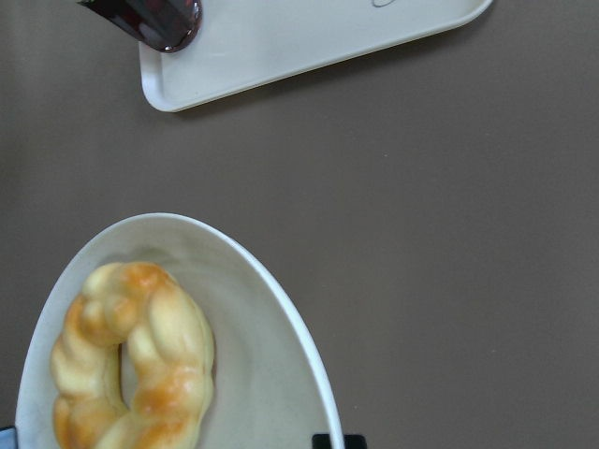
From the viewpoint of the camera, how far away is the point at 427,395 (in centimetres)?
29.7

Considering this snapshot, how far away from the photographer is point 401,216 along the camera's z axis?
12.10 inches

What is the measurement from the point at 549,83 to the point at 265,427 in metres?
0.260

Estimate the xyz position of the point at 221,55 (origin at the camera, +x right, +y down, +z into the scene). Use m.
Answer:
(-0.068, -0.144, 0.372)

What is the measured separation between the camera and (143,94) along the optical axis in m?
0.410

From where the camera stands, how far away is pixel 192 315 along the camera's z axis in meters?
0.194

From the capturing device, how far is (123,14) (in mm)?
332

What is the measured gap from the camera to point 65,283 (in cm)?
23.1

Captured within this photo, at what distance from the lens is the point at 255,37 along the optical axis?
0.359 m

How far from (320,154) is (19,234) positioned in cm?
36.4

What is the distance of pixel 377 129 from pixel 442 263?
0.106m

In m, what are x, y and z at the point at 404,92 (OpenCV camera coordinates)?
(0.074, -0.094, 0.309)

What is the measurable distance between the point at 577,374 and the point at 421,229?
12.8 centimetres

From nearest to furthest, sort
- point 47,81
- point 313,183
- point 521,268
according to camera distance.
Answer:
point 521,268, point 313,183, point 47,81

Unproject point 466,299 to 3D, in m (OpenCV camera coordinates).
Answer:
(0.110, 0.051, 0.288)

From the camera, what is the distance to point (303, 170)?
0.340 metres

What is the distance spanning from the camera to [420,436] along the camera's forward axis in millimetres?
298

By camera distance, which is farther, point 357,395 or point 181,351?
point 357,395

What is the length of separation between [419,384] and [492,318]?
2.68 inches

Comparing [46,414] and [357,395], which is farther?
[357,395]

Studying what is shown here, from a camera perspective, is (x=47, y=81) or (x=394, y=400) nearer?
(x=394, y=400)

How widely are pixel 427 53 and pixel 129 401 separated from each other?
283 millimetres

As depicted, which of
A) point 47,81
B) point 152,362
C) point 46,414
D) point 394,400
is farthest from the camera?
point 47,81
